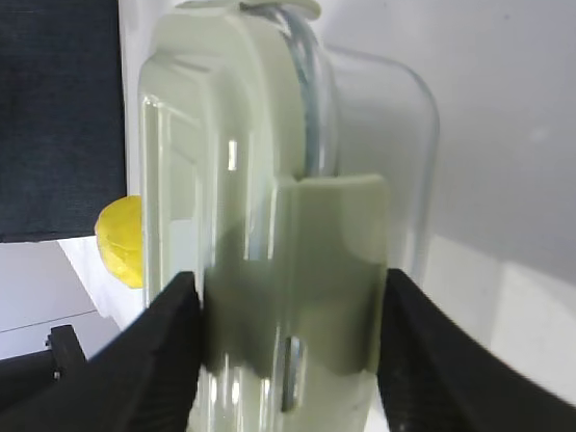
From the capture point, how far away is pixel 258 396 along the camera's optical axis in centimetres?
10.6

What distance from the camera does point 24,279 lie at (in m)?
1.274

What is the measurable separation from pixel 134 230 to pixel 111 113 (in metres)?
0.126

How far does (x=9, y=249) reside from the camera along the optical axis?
124.4 cm

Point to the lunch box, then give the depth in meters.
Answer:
[261,280], 0.096 meters

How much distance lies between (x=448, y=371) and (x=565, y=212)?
0.056 m

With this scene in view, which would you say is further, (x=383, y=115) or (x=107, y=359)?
(x=383, y=115)

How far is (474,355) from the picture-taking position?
3.25 inches

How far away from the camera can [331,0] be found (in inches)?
6.68

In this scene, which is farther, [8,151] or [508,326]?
[8,151]

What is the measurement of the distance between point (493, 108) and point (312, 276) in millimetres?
66

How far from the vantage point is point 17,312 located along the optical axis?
127.4cm

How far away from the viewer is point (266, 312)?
9.7cm

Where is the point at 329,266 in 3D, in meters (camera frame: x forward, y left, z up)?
(0.095, -0.008, -0.009)

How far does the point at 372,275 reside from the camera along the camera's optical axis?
101 mm

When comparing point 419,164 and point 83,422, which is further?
point 419,164

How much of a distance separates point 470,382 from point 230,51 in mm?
74

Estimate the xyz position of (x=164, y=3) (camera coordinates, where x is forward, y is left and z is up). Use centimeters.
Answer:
(29.5, 7.2, 12.4)
